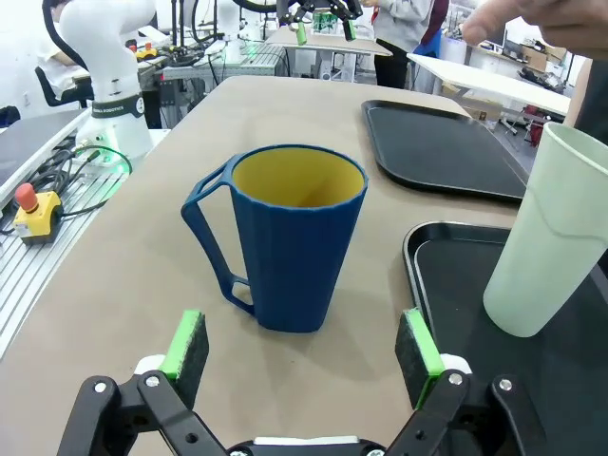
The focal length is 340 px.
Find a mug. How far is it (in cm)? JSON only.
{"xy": [296, 195], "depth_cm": 23.7}
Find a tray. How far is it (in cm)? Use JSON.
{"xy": [450, 258], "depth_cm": 32.1}
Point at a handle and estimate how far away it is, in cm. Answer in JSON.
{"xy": [193, 216], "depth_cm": 20.3}
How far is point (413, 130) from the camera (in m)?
0.577
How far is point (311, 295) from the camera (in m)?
0.215
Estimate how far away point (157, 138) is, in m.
0.787
